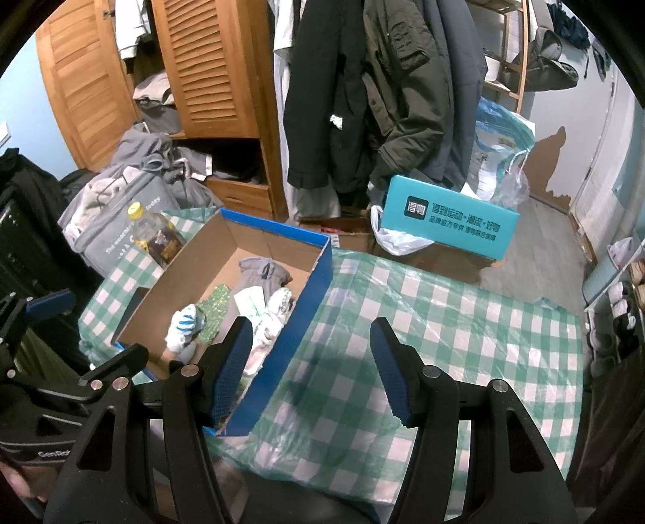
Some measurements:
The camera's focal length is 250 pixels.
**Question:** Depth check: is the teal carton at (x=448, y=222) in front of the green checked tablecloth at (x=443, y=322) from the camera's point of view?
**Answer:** nope

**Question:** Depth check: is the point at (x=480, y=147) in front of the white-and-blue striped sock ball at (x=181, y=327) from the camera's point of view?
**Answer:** nope

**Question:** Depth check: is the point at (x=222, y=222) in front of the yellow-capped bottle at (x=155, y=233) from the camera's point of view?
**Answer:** nope

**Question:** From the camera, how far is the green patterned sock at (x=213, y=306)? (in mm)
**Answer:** I'd say 422 mm.

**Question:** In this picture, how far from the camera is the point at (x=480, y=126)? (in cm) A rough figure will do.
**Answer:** Roughly 42 cm from the viewpoint.

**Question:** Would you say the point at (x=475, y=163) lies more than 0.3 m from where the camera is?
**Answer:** yep

